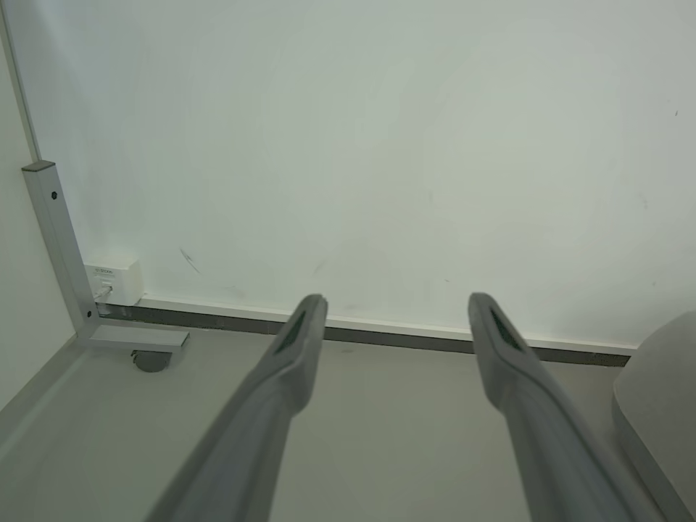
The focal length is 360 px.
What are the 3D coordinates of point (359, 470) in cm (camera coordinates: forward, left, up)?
(57.0, -1.8, -35.0)

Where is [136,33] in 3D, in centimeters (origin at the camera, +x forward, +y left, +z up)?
(57.4, 32.3, 34.9)

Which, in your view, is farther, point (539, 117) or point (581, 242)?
point (581, 242)

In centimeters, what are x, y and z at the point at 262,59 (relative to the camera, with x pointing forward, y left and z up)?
(57.8, 13.2, 31.7)

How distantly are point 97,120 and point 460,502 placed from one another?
0.877 meters

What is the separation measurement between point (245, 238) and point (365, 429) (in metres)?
0.435

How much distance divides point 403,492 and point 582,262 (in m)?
0.578

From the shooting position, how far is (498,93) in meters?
0.569

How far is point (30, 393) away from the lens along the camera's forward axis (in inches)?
22.38

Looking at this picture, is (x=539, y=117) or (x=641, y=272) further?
(x=641, y=272)

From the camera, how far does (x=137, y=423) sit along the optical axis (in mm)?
610

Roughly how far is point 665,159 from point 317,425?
81.7 cm

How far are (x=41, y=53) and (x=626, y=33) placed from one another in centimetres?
93.2

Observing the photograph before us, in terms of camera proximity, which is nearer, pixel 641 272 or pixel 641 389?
pixel 641 389

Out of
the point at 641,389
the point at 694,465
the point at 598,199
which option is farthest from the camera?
the point at 598,199

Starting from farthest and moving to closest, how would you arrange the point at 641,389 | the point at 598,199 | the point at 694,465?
the point at 598,199 → the point at 641,389 → the point at 694,465

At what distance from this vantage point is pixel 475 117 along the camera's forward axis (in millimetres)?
589

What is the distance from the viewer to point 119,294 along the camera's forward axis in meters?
0.746

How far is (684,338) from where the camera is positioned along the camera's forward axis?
0.485 m

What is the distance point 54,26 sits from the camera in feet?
1.893

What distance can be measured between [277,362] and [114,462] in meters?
0.646

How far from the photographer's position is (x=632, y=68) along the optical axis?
531 mm

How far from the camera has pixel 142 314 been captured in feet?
2.624
